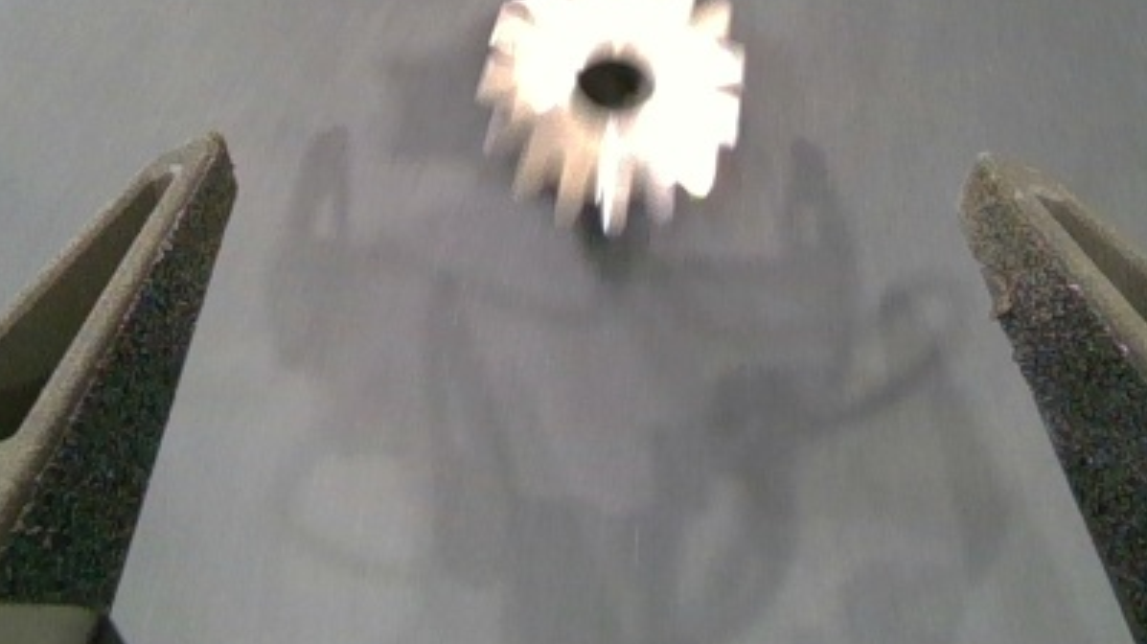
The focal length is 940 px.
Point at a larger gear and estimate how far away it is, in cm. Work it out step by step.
Location: (613, 76)
Opposite edges: (483, 69), (737, 96)
Size in the image = √((737 − 483)² + (96 − 69)²) = 255 px
Actual size ≈ 5.0 cm
Distance = focal length × actual size ÷ size in the image = 940 × 5.0 ÷ 255 = 18.4 cm
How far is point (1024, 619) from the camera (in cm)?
23.7
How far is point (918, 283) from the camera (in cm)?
22.1
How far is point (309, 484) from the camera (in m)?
0.224
